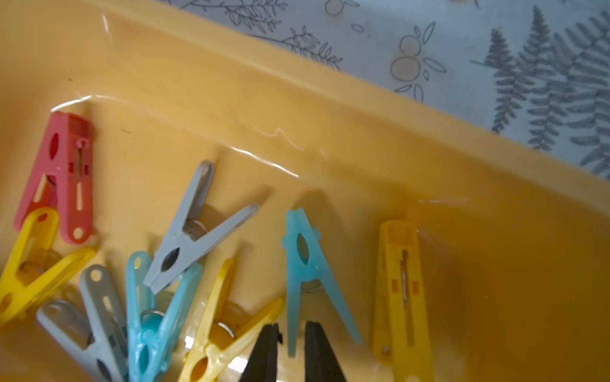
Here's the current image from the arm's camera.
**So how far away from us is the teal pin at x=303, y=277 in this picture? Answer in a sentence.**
I'd estimate 10.3 cm.

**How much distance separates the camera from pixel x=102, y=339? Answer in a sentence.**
It's 10.3 cm away.

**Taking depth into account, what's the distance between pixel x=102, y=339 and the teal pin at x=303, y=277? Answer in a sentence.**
The distance is about 9.1 cm.

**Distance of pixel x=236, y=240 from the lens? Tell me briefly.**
Roughly 11.5 cm.

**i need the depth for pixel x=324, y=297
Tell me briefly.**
Somewhere near 11.4 cm.

